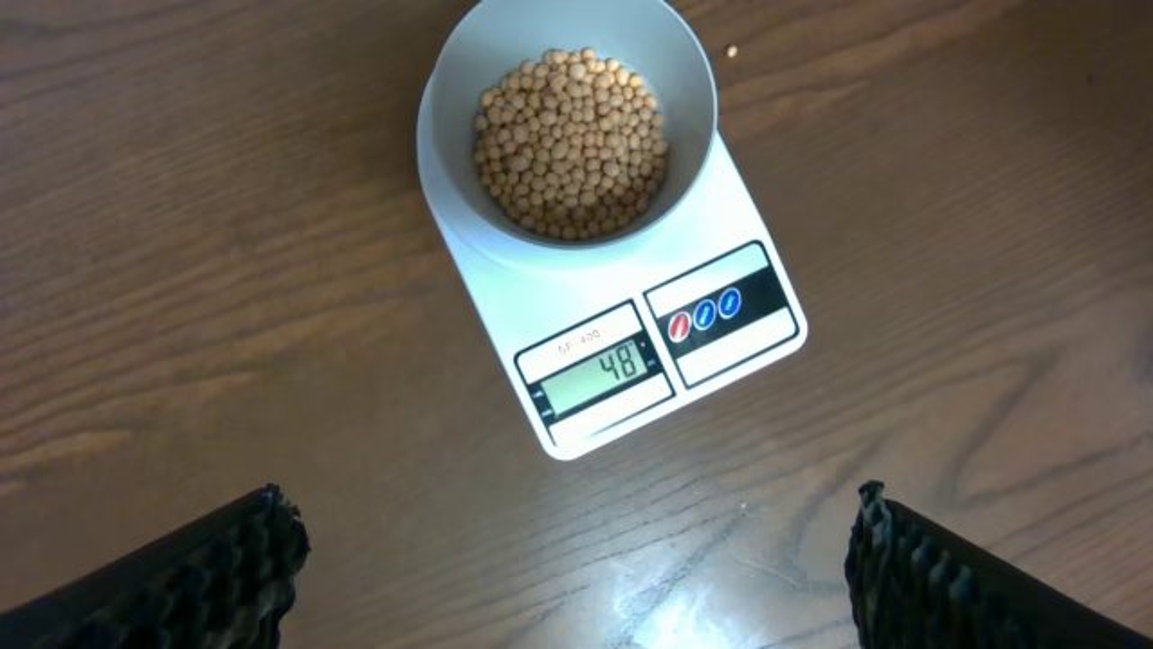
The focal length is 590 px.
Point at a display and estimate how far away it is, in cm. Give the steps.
Position in the image: (602, 372)
Endpoints: (549, 398), (640, 355)
Size in pixels = √((640 − 549)² + (398 − 355)²) = 101 px
Actual size ≈ 5.1 cm
Distance from the camera = focal length × actual size / size in pixels = 590 × 5.1 / 101 = 29.8 cm
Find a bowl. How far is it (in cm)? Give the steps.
Position in the image: (635, 29)
Endpoints: (431, 124), (716, 124)
Size in pixels = 716 − 431 = 285 px
Actual size ≈ 11.9 cm
Distance from the camera = focal length × actual size / size in pixels = 590 × 11.9 / 285 = 24.6 cm
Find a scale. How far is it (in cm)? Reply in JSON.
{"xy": [635, 321], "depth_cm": 29.8}
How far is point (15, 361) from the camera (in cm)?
31.0
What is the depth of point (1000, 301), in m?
0.324
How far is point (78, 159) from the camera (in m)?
0.319
